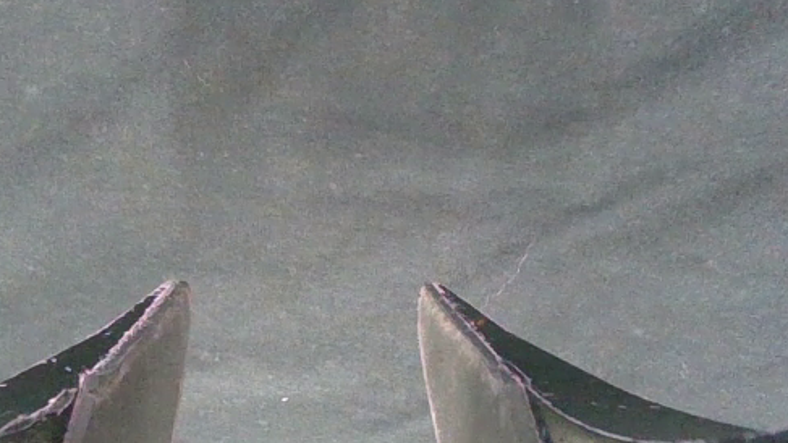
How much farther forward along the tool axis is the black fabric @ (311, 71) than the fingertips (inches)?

2.5

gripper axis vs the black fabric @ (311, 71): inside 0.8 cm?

No.

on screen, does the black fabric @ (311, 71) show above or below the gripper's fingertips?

Above.

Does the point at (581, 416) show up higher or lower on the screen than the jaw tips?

Lower.

